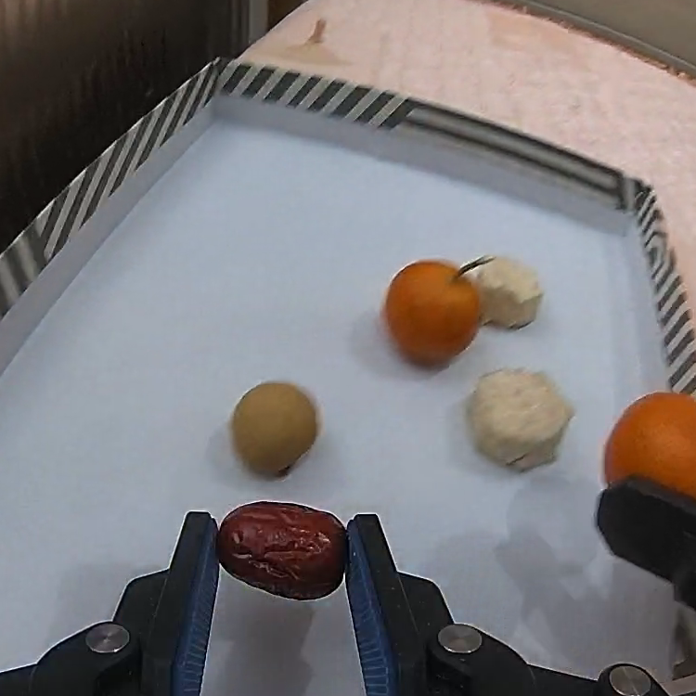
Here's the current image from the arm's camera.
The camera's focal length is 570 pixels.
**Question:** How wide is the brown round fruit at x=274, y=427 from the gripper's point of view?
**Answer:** 2.6cm

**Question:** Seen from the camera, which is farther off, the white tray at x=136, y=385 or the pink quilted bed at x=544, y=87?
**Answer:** the pink quilted bed

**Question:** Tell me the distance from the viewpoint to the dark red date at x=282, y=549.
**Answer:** 11.3cm

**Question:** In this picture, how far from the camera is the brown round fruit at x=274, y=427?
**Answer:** 14.8cm

